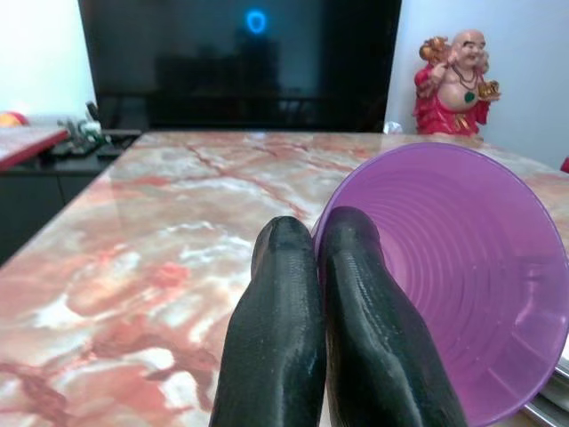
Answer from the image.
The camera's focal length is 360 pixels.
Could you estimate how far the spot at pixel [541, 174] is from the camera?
about 28.1 in

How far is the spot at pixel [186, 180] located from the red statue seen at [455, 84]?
about 46.8 in

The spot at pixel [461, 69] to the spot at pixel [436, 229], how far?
about 58.7 in

